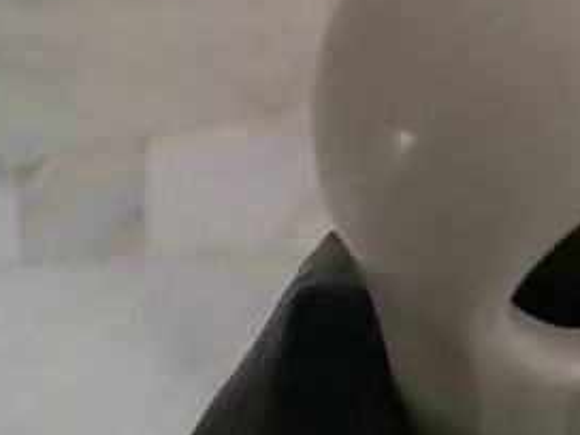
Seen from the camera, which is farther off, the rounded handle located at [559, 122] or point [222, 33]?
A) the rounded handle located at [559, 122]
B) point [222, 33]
B

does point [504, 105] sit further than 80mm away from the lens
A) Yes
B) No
B

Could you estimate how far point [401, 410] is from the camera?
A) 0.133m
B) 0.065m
B

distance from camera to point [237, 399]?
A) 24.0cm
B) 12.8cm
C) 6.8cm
C

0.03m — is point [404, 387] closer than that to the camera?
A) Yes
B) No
B

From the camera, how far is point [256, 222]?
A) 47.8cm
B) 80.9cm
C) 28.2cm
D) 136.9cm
B

